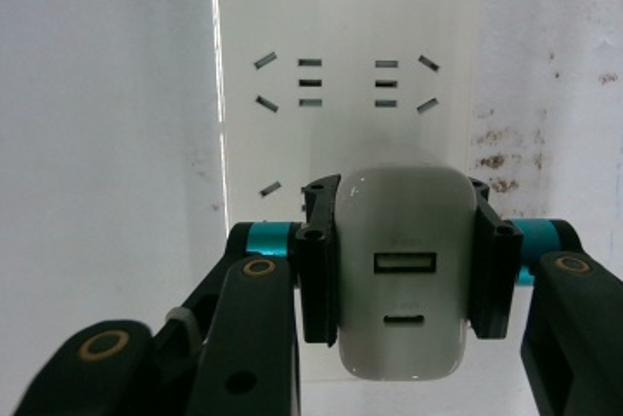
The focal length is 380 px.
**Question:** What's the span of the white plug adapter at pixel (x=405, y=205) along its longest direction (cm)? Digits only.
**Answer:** 5.3

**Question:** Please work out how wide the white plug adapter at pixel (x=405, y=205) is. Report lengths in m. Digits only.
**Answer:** 0.031

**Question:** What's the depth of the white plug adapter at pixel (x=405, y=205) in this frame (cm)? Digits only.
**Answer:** 8.6

